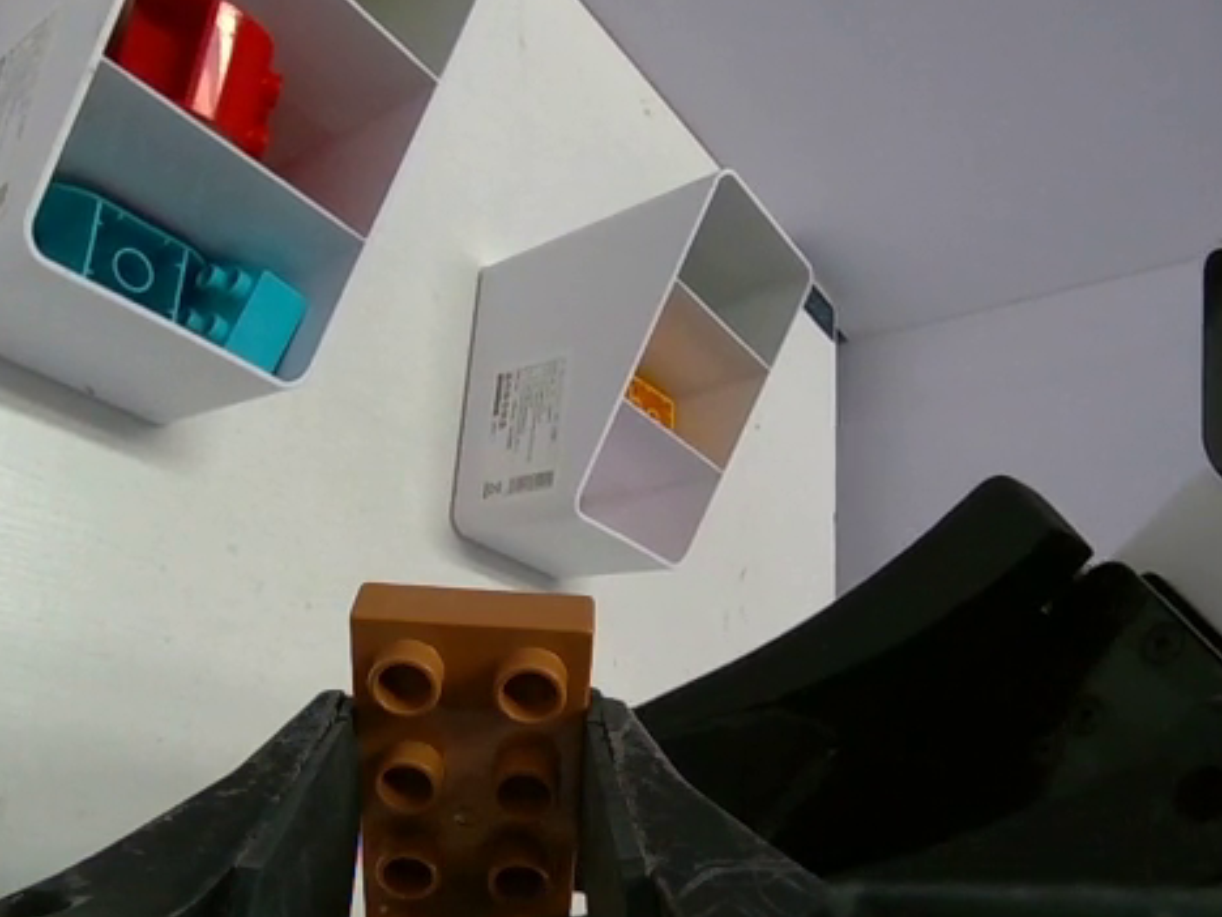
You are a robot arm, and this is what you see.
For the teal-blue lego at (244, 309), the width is 1.4 inches.
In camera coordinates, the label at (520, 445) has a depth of 18.1 inches.
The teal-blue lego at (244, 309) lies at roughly 12.4 inches from the camera.
